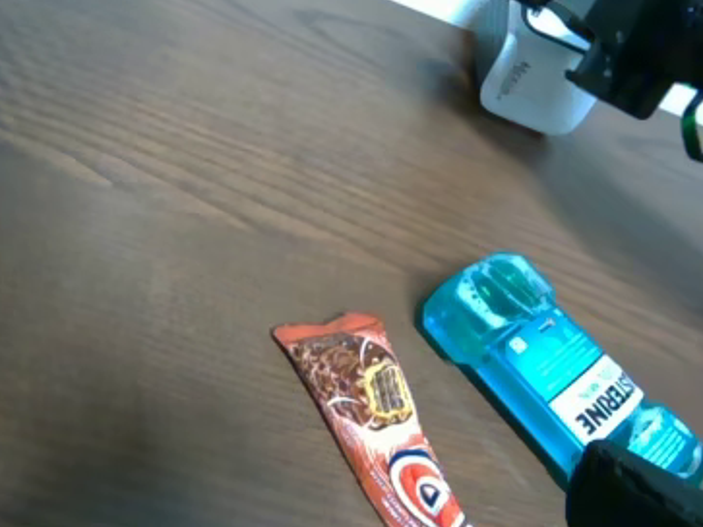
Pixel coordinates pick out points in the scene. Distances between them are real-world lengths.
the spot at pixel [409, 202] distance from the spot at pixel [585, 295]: 124mm.
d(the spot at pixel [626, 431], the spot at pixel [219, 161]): 235mm.
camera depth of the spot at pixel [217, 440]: 239mm.
